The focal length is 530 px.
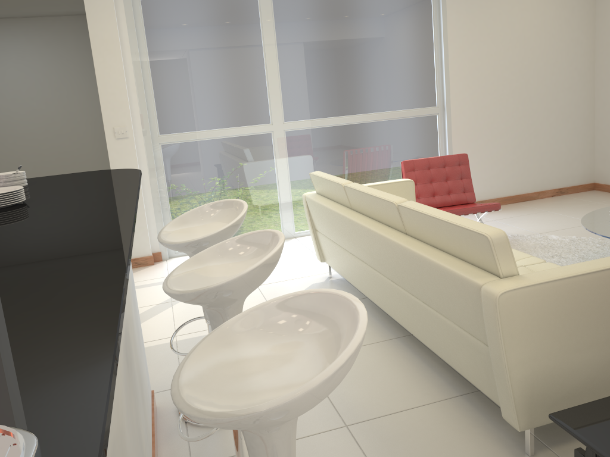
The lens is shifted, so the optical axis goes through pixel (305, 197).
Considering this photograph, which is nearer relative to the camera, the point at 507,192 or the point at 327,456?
the point at 327,456

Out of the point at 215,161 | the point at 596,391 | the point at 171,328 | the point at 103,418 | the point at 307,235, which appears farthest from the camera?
the point at 307,235

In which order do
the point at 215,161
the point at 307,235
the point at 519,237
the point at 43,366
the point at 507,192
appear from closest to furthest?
the point at 43,366
the point at 519,237
the point at 215,161
the point at 307,235
the point at 507,192

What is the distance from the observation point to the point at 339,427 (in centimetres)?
240

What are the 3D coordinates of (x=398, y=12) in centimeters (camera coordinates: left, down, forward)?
(-104, -204, 582)

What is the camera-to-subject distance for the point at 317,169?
19.1ft

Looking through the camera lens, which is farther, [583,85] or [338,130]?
[583,85]

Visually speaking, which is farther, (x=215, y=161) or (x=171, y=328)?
(x=215, y=161)

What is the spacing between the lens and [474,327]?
7.06 feet

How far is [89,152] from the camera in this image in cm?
889

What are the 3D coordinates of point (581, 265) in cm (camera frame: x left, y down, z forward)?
(-107, 27, 205)

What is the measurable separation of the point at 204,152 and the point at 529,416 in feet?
13.6

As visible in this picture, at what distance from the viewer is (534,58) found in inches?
249

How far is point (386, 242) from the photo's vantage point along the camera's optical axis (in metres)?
2.78

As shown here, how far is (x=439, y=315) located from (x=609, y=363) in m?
0.70

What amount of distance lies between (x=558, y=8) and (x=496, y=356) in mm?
5682

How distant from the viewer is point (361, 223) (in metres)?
3.11

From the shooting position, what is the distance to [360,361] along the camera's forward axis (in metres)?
2.98

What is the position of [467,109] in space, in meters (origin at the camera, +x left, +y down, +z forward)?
(-1.91, -1.03, 6.17)

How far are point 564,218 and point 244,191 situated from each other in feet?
11.2

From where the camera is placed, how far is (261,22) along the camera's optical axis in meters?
5.42

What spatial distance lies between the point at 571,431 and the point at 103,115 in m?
4.58

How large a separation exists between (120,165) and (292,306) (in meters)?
4.17
